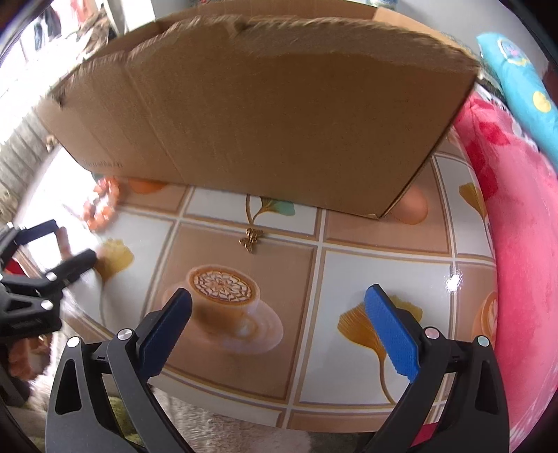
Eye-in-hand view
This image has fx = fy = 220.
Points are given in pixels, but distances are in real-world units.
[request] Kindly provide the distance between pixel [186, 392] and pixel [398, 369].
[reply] about 4.5 inches
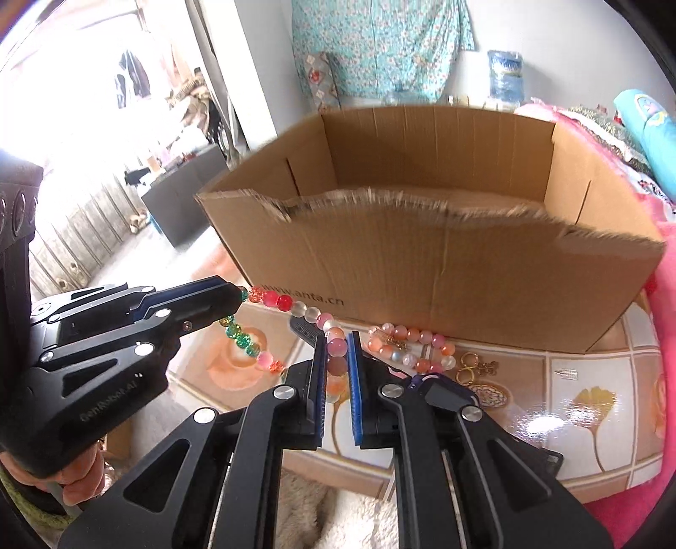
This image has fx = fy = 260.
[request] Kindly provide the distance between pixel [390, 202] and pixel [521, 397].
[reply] about 6.0 inches
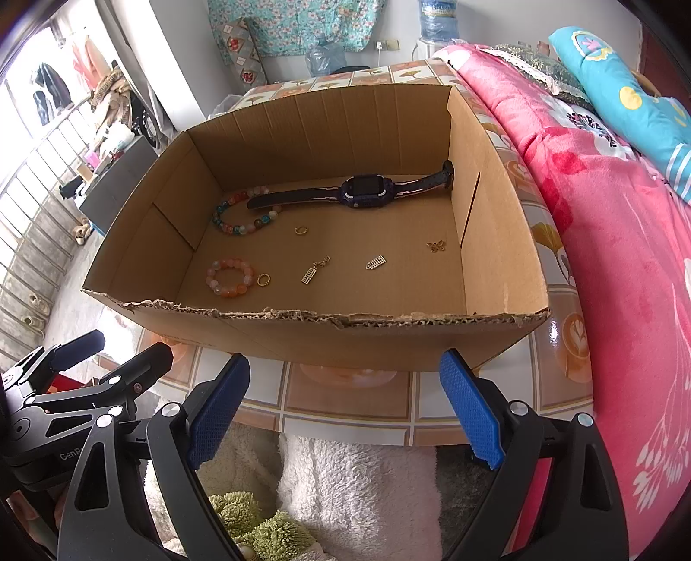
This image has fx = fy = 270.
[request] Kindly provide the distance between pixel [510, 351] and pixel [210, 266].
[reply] about 11.6 inches
